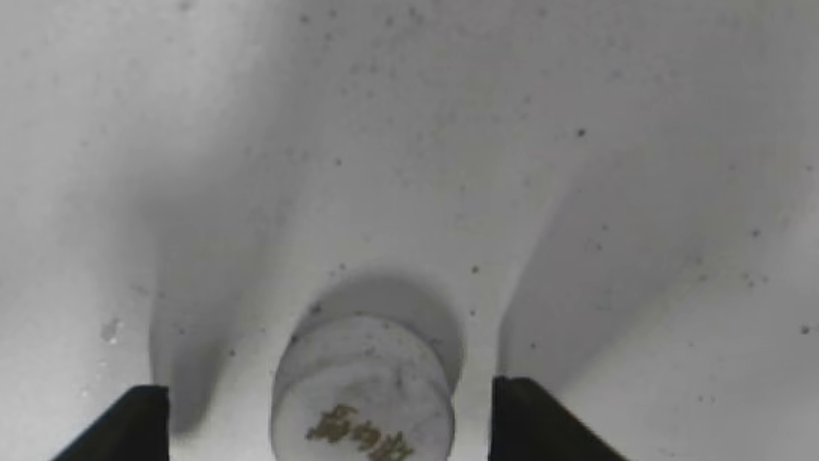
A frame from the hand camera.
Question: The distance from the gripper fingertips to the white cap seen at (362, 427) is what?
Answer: around 1.3 cm

